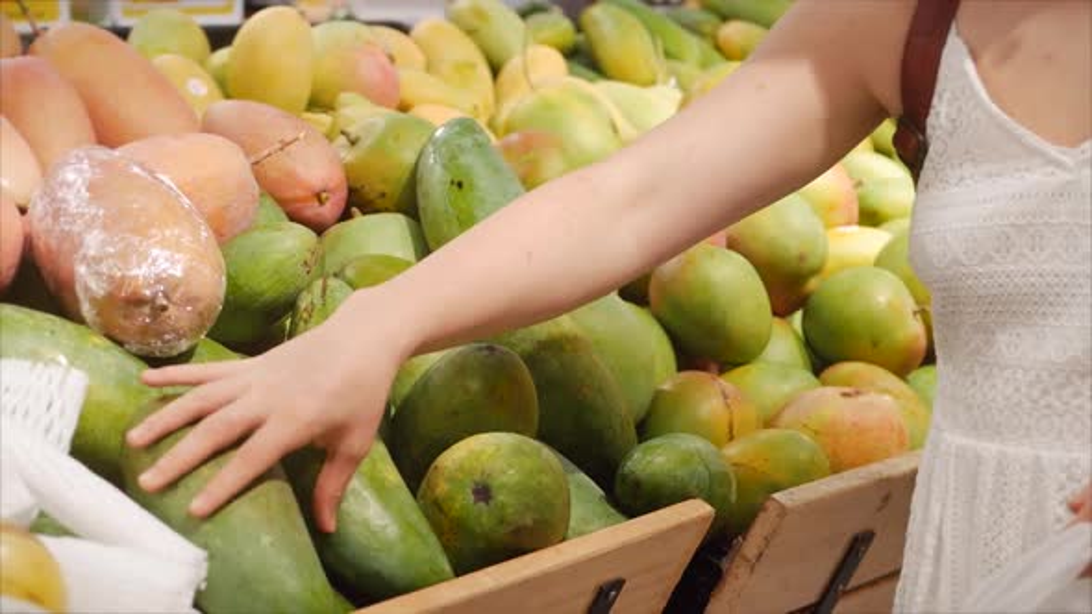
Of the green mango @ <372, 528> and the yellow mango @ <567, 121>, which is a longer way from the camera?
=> The yellow mango.
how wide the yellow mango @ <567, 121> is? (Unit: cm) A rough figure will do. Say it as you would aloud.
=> Ten centimetres.
